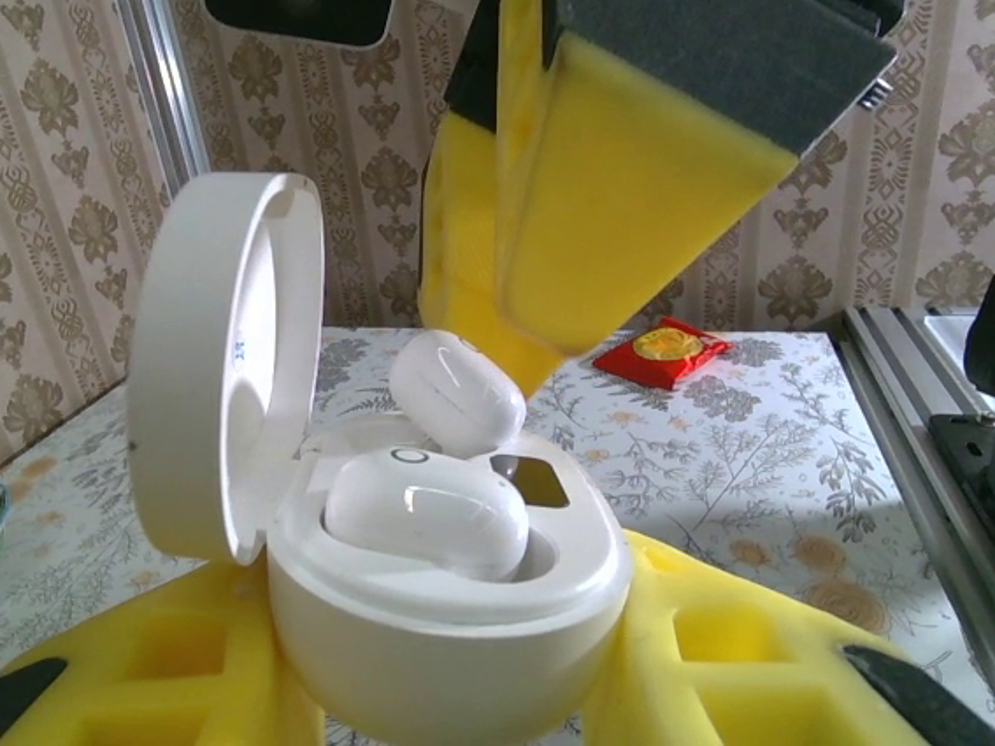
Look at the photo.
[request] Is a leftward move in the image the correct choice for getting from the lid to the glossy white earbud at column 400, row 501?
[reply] no
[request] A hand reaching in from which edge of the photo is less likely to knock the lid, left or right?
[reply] right
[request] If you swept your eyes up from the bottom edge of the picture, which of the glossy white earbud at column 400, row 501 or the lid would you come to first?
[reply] the glossy white earbud
